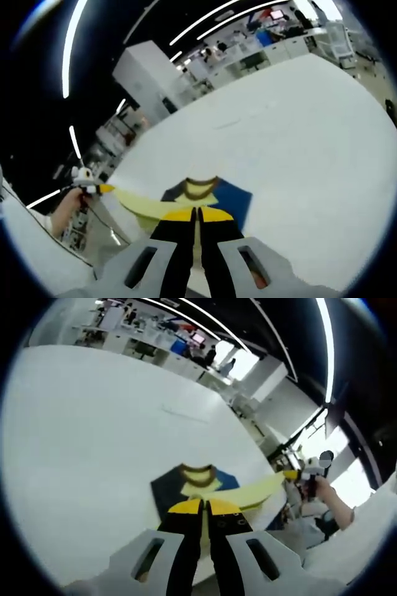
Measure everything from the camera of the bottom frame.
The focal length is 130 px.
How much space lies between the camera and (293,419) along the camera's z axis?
12.661ft

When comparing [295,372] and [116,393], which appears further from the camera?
[295,372]

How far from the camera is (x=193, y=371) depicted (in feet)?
7.47

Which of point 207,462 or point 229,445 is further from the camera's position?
point 229,445

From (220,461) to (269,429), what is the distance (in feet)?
6.83

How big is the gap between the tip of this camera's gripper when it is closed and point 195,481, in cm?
24.7

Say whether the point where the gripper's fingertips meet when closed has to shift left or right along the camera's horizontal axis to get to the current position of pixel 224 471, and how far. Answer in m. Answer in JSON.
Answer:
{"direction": "right", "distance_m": 0.081}

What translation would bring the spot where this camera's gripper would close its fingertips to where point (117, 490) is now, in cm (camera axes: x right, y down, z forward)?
(-17.7, 4.4, 9.3)

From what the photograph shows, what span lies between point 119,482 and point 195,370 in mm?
2549

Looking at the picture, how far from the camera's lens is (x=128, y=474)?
259 millimetres

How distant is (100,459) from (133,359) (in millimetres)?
847

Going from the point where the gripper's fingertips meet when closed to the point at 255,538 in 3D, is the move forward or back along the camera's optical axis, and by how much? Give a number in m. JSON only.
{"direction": "back", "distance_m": 0.072}

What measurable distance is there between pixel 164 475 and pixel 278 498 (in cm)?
66.2

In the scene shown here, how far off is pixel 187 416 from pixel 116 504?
1.580ft

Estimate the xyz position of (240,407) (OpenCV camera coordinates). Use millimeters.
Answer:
(1071, -1074, 3646)

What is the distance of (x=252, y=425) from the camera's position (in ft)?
15.54

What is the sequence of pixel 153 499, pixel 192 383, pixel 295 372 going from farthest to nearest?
pixel 295 372
pixel 192 383
pixel 153 499

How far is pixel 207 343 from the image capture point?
17.323 ft

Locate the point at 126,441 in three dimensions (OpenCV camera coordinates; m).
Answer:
(-0.206, -0.007, 0.311)

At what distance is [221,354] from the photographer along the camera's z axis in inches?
207.07

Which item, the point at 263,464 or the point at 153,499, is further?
the point at 263,464

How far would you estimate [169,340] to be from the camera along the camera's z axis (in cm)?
172.1

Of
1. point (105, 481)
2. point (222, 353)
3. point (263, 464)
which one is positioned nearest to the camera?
point (105, 481)

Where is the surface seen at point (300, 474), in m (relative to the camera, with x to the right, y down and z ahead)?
(0.310, 0.095, 0.334)

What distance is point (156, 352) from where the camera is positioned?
244.1cm

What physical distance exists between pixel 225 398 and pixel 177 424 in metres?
2.23

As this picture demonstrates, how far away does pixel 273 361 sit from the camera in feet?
11.04
